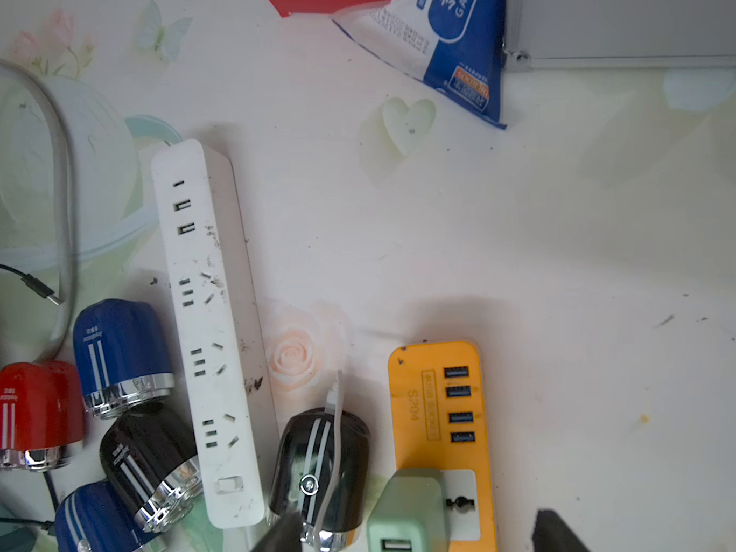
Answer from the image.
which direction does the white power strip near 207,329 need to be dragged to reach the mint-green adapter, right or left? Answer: right
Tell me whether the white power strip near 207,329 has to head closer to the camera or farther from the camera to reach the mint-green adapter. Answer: closer
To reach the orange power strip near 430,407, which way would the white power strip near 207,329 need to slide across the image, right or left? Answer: right
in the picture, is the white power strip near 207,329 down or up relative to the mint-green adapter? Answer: up
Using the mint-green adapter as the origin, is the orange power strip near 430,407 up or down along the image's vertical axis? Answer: up
